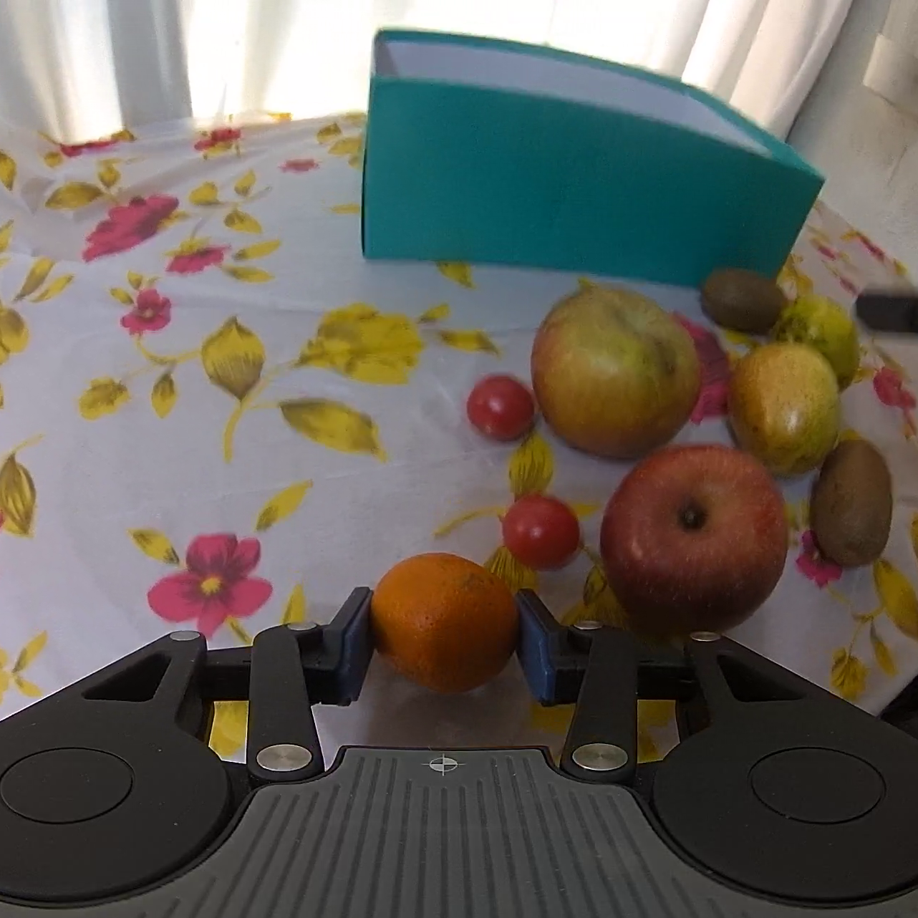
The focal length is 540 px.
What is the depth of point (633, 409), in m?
0.182
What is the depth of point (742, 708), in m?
0.066
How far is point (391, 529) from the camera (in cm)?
19.1
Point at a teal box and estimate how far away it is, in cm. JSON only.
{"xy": [509, 153], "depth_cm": 23.3}
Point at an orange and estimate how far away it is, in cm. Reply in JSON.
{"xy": [445, 619], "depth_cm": 11.6}
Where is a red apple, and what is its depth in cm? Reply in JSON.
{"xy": [692, 538], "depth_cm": 14.8}
